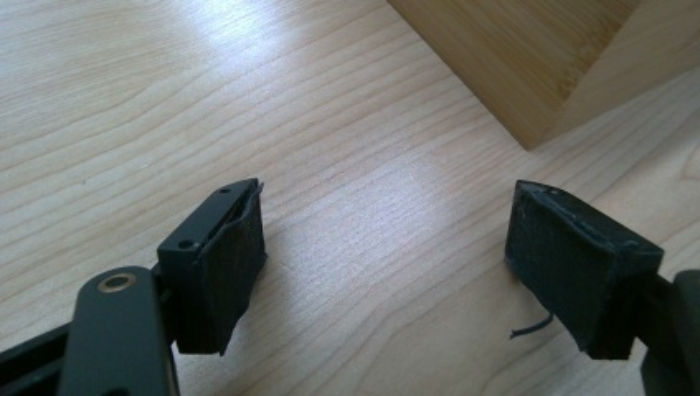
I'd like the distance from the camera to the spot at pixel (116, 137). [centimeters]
roughly 12.6 centimetres

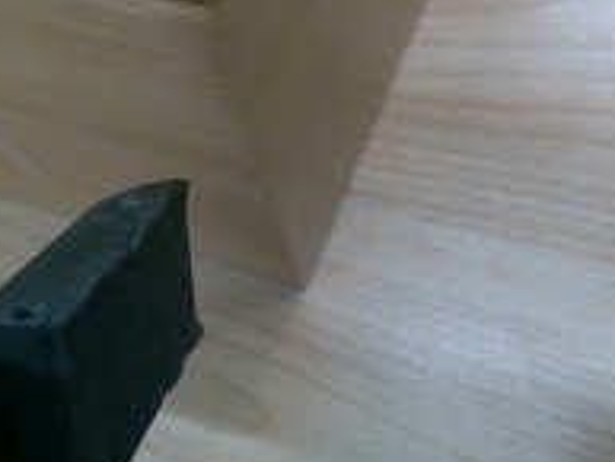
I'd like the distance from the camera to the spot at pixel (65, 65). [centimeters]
roughly 10.6 centimetres

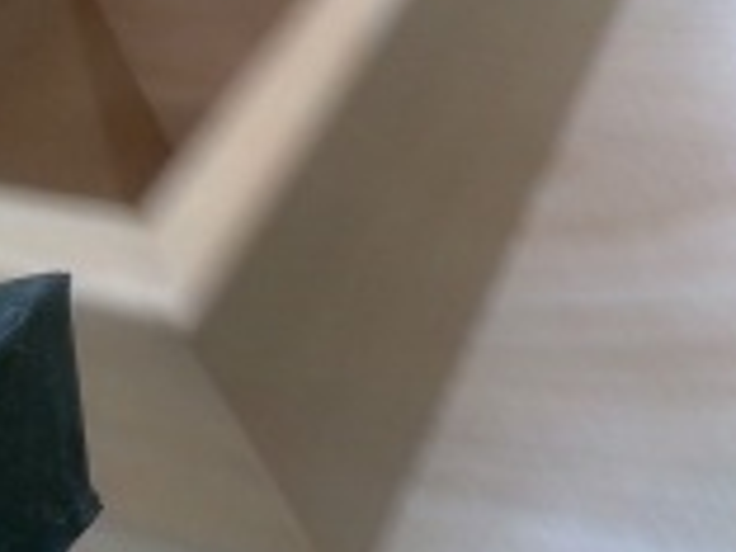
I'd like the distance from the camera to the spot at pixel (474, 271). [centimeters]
roughly 19.0 centimetres

